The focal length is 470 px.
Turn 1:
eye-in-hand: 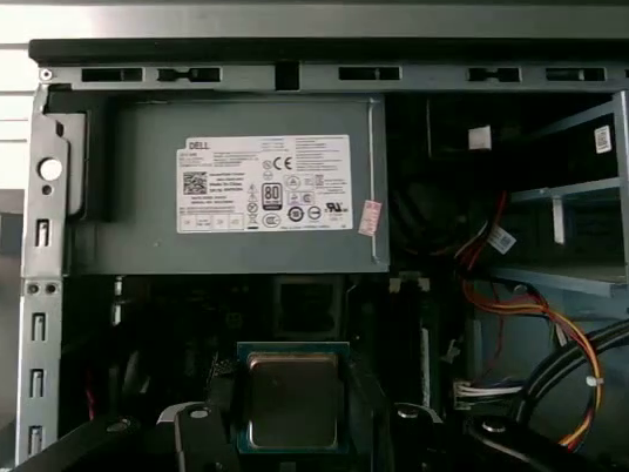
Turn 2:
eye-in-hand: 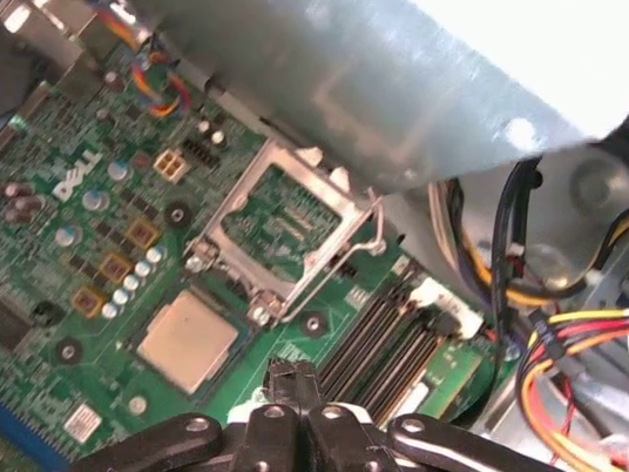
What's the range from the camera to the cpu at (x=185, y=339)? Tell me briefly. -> Maybe 19.3cm.
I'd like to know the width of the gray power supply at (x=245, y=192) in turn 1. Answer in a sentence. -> I'd say 7.9cm.
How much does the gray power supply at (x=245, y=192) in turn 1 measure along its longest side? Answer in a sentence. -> I make the gray power supply at (x=245, y=192) in turn 1 about 12.1cm.
